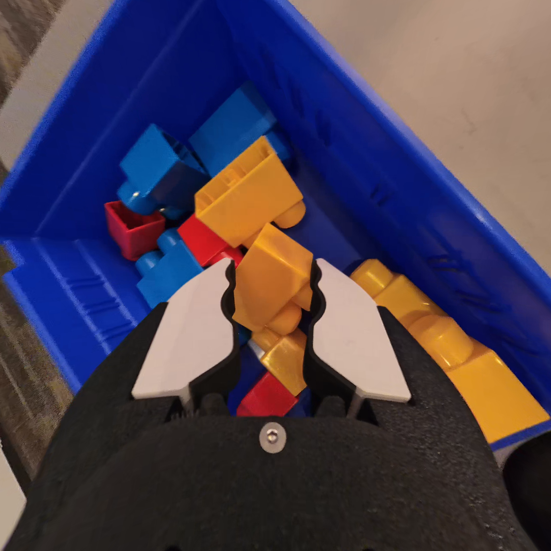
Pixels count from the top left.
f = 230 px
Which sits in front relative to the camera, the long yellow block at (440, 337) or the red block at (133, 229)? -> The long yellow block.
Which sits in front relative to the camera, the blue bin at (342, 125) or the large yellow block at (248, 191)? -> The blue bin.
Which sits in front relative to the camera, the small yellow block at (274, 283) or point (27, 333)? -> The small yellow block at (274, 283).
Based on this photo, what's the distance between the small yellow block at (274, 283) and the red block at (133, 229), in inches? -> 4.8 in.
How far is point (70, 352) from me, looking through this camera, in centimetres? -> 14.5 cm.
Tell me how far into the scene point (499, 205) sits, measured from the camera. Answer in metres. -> 0.158 m.
